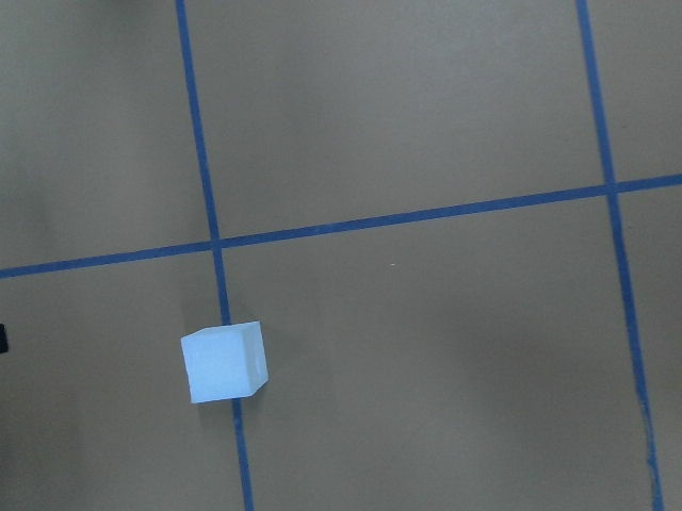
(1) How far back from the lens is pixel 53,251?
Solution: About 21.2 inches
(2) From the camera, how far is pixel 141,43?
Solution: About 20.7 inches
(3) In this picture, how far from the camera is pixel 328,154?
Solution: About 19.7 inches
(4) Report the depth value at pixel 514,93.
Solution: About 18.8 inches
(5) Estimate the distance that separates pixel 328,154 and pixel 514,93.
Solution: About 7.5 inches
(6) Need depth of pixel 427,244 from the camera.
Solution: About 19.2 inches
